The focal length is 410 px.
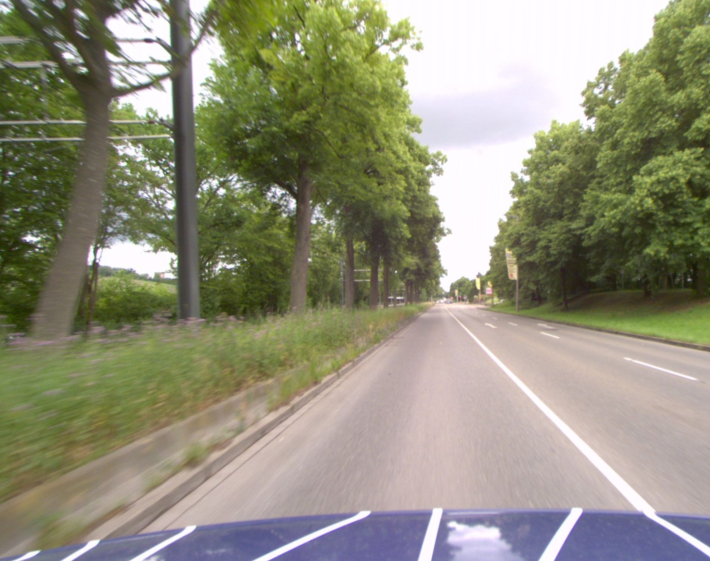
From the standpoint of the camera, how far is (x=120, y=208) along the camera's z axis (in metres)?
27.2

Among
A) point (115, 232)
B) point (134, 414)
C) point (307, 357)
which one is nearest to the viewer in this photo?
point (134, 414)

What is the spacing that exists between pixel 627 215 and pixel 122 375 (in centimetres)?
2054

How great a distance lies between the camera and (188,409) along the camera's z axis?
484 cm

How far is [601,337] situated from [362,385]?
12982 mm

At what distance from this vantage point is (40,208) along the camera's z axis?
67.9 feet

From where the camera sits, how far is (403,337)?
19.2m

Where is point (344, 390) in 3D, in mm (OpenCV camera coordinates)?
(-127, 2147, 8161)

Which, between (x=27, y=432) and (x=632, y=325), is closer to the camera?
(x=27, y=432)

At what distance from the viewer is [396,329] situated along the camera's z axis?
20.4 metres

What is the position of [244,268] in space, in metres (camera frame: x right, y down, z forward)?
(-11.34, -1.14, 48.65)

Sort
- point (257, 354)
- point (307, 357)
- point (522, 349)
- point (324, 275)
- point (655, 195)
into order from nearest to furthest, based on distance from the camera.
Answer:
point (257, 354)
point (307, 357)
point (522, 349)
point (655, 195)
point (324, 275)

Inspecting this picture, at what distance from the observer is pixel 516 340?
15079mm

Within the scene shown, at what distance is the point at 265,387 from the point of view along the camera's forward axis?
6814 mm

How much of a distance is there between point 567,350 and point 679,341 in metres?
4.15

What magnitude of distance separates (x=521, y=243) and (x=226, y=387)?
113ft

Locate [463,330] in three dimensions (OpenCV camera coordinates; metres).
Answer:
(6.06, 2.71, 21.67)

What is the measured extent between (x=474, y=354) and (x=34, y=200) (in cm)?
1970

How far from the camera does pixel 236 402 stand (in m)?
5.70

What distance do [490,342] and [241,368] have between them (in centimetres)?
1092

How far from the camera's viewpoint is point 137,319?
3112 centimetres

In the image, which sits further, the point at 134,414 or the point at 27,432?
the point at 134,414

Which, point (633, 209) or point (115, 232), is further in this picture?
point (115, 232)
